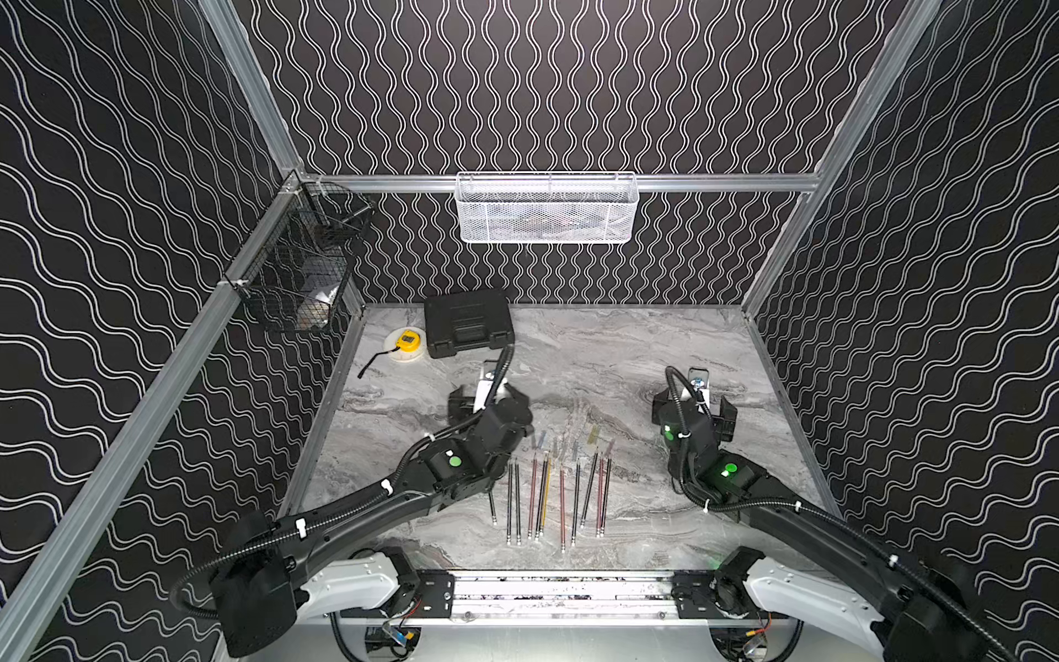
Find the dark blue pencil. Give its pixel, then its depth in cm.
(541, 492), 87.9 cm
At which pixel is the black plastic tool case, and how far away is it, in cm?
(454, 321), 111.8 cm
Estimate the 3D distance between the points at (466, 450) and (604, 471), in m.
0.424
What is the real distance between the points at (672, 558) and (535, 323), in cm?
67.6
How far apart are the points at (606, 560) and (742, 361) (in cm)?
64.6
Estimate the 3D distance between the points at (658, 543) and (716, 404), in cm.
38.1
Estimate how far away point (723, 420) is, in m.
0.690
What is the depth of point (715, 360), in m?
1.110
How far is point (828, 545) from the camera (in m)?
0.480
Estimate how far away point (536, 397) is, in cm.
103.5
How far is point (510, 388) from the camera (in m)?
0.644
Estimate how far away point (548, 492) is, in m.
0.886
